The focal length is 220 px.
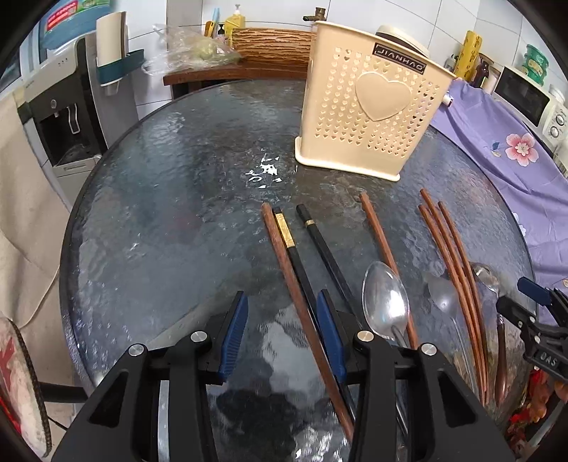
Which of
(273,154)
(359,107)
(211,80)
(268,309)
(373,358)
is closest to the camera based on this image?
(373,358)

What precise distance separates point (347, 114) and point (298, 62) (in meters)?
0.599

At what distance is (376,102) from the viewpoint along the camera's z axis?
0.161 metres

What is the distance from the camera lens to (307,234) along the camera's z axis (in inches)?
7.16

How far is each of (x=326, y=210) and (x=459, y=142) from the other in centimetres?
77.4

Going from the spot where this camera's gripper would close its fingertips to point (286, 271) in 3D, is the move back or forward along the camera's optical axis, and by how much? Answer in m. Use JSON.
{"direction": "forward", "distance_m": 0.026}

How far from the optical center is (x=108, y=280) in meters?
0.134

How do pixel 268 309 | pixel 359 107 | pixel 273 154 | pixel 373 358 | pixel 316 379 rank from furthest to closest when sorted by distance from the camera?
pixel 273 154 > pixel 359 107 > pixel 268 309 > pixel 316 379 > pixel 373 358

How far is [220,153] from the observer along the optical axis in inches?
9.21

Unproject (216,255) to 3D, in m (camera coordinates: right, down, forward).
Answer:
(-0.052, 0.013, 0.160)

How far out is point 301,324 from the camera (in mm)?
138

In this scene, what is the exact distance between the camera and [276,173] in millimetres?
221

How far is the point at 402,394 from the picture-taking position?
0.109m

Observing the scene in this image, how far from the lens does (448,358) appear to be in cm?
12.5

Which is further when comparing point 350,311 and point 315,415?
point 350,311

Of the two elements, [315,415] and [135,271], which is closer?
[315,415]

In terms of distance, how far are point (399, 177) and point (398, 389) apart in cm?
23.6

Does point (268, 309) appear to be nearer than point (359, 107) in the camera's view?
Yes

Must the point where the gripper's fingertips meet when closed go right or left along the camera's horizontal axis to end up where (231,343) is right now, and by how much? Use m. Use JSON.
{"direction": "left", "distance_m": 0.021}

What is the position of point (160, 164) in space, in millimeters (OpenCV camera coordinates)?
(-143, -87, 215)

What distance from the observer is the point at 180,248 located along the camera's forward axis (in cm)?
16.0

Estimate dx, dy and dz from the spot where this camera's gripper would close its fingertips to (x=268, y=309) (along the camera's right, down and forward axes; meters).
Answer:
(-0.010, 0.012, 0.012)

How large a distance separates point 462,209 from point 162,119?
19.50 inches

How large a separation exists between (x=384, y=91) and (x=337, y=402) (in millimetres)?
248

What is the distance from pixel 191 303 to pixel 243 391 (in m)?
0.068

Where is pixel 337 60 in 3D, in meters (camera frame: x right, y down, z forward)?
(0.044, -0.149, 0.132)

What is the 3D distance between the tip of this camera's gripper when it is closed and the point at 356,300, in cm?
6.0
